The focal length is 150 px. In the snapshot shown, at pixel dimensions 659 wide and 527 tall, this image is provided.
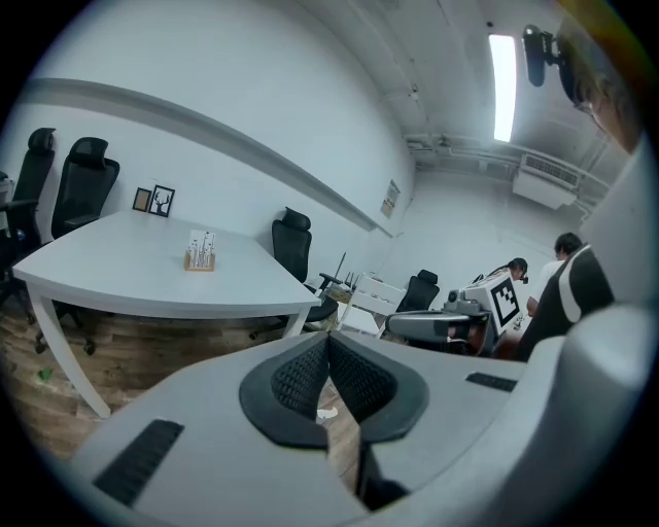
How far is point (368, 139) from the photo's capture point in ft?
4.926

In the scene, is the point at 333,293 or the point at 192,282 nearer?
the point at 192,282

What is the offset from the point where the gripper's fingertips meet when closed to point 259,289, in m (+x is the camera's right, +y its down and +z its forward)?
(-0.244, 0.048, 0.397)

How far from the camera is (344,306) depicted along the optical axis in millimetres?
1375

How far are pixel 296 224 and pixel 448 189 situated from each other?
105.46 inches

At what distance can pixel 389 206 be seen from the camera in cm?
227.7

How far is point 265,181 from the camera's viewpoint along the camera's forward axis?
3.779ft

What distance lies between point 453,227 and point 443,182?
0.885 metres

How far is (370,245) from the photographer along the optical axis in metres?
2.448

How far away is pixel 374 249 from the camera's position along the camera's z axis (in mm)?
2544

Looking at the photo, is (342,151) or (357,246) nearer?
(342,151)

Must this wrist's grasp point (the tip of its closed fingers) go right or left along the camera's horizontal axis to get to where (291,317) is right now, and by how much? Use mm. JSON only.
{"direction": "left", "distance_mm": 160}

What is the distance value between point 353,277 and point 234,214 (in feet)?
6.306

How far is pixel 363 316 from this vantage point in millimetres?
1352

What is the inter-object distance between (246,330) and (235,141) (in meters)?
1.489

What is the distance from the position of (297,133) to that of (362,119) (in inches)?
35.15

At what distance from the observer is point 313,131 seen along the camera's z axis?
1.096 m

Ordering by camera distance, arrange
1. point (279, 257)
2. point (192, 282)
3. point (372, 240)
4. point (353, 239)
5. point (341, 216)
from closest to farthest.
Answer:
point (192, 282) → point (279, 257) → point (341, 216) → point (353, 239) → point (372, 240)

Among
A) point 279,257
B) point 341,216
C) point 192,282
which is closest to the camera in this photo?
point 192,282

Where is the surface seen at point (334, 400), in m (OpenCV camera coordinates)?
(0.039, 0.940, 0.826)

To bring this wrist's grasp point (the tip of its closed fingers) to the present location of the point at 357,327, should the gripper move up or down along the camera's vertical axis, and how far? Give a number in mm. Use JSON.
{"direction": "down", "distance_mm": 466}

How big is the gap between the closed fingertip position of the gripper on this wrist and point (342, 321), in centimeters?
106.6

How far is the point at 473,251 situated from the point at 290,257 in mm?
2589

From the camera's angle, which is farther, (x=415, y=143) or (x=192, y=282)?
(x=415, y=143)

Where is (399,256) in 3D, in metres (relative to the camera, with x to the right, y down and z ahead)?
(1.260, -0.064, 2.625)

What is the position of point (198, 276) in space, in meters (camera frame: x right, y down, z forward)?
(-0.408, 0.050, 0.403)

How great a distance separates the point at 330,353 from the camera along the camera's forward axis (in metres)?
0.099
